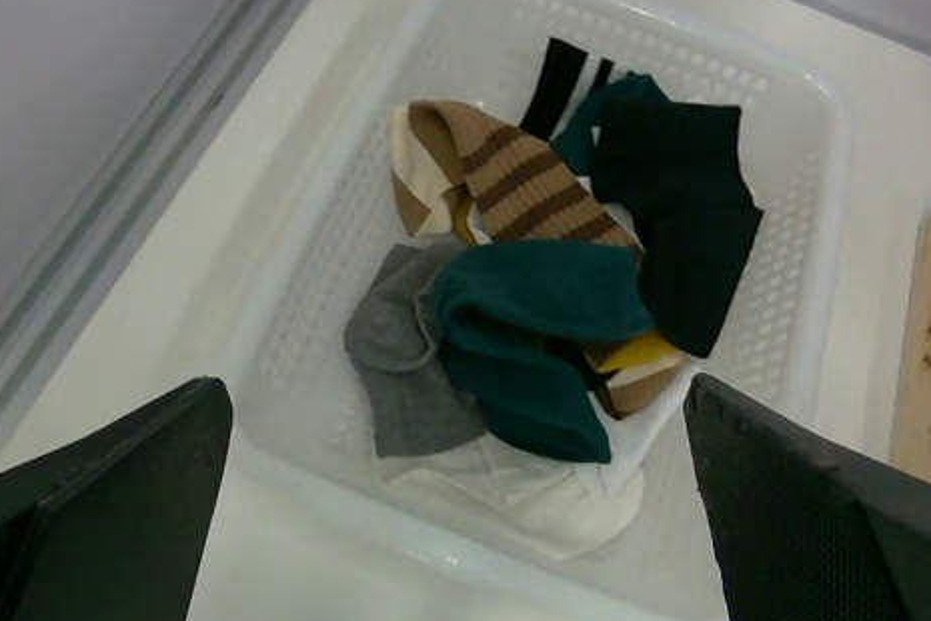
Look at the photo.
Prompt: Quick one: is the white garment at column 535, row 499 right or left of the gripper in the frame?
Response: right

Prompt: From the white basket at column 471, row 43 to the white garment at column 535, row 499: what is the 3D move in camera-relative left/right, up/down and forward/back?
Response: 3.2 centimeters to the right; 27.3 centimeters down; 7.4 centimeters back

